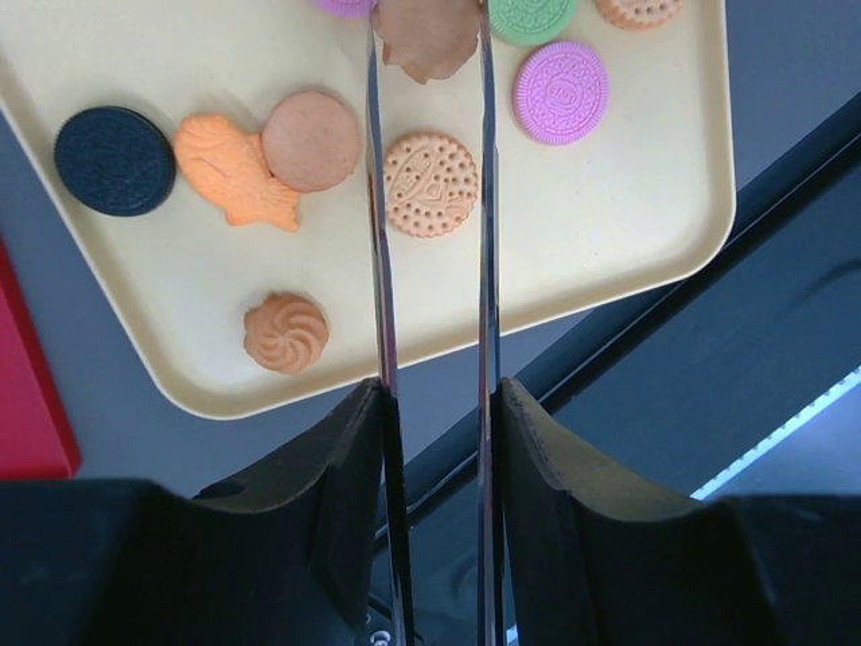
Suppose someone rolled the brown cookie at pixel 312,141 directly at the green cookie at pixel 528,23. Would it head toward the right or left of the photo?
A. right
B. left
A

After a top-bottom mirror of this image, would the part of the tray at pixel 616,214 sit in the left or right half?
A. right
B. left
A

To centre the tray at pixel 616,214 in a zoomed-in view, which direction should the image itself be dragged, left or right?
A. left
B. right
A

If the photo were flipped upside down, which of the brown cookie at pixel 312,141 or the green cookie at pixel 528,23 would end up nearer the top edge?
A. the brown cookie
B. the green cookie
A

If I tell a helper to swap the brown cookie at pixel 312,141 with the green cookie at pixel 528,23, in which direction would they carry the brown cookie at pixel 312,141 across the image, right or left?
A. left
B. right
B

